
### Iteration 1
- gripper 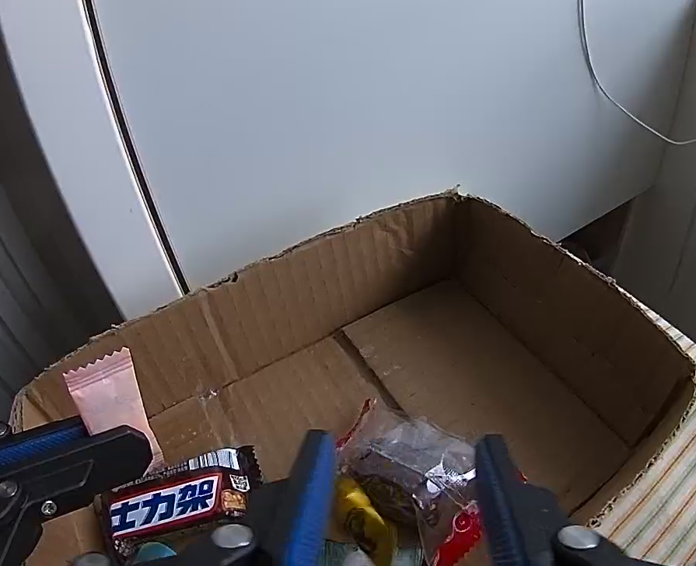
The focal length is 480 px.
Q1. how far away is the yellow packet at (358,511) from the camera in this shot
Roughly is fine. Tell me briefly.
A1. Somewhere near 169 millimeters.

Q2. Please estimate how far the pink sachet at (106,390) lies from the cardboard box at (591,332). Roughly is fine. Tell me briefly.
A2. Approximately 200 millimeters.

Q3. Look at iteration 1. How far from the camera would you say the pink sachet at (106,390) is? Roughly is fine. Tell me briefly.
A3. Somewhere near 126 millimeters.


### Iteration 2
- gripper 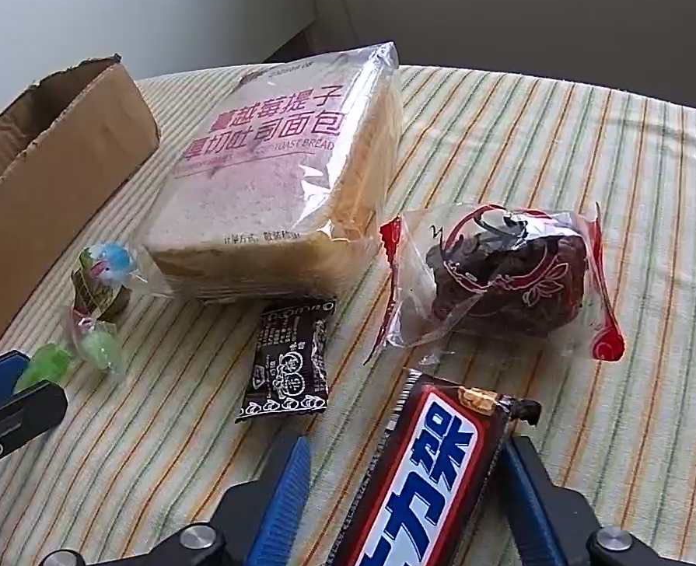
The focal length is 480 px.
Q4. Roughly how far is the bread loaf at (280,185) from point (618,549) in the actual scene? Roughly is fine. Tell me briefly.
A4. roughly 136 millimeters

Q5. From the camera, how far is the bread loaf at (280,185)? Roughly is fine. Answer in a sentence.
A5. It's roughly 153 millimeters from the lens.


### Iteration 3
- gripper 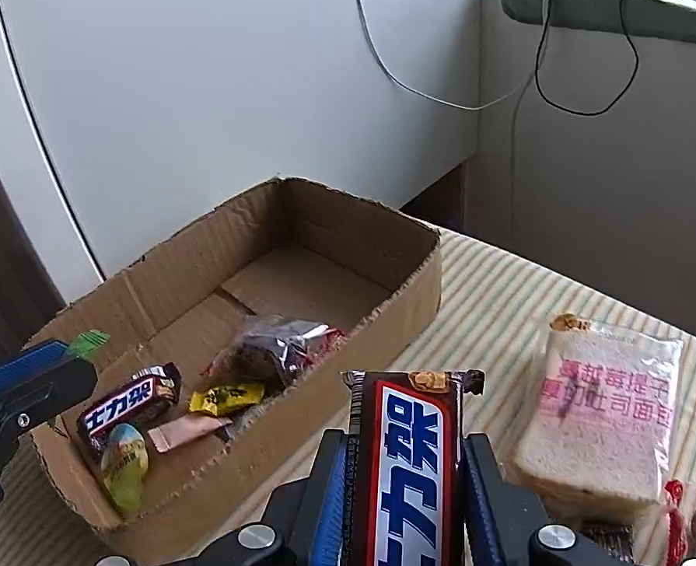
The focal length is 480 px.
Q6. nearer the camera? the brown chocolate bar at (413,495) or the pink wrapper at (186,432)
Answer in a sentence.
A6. The brown chocolate bar is the nearer one.

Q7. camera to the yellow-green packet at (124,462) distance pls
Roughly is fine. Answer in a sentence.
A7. That's 231 millimeters.

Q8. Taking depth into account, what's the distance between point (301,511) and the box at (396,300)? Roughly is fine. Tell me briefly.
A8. 182 millimeters or so.

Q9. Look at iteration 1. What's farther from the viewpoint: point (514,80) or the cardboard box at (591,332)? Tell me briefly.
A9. Probably point (514,80).

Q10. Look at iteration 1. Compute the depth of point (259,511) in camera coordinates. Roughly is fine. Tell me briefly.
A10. Roughly 85 millimeters.


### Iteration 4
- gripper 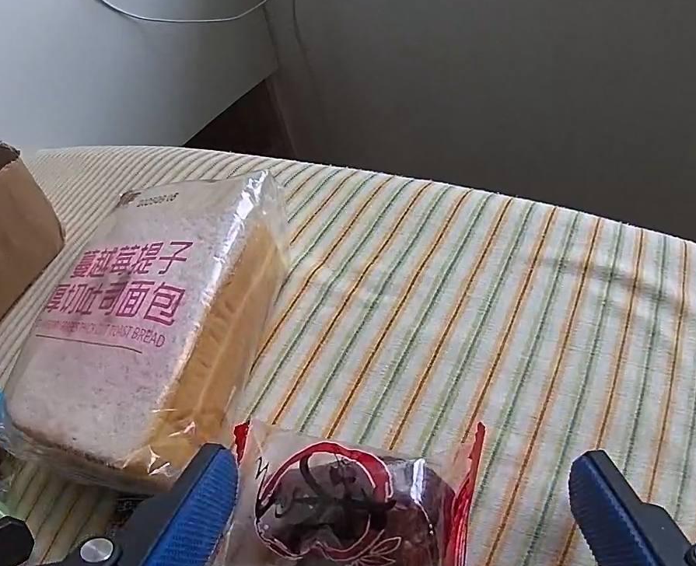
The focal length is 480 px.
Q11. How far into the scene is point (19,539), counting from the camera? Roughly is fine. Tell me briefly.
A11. Maybe 121 millimeters.

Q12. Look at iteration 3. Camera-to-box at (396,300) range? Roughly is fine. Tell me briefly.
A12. About 258 millimeters.

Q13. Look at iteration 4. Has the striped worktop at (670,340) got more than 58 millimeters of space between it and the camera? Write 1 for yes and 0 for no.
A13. 1

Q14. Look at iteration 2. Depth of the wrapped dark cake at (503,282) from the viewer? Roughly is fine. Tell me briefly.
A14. Looks like 120 millimeters.

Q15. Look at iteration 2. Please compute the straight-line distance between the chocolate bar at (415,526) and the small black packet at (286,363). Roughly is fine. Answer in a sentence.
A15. I'd say 66 millimeters.

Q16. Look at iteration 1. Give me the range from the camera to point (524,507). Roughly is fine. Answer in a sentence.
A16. It's roughly 80 millimeters from the lens.

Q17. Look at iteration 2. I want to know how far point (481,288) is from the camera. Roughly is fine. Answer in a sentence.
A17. I'd say 122 millimeters.

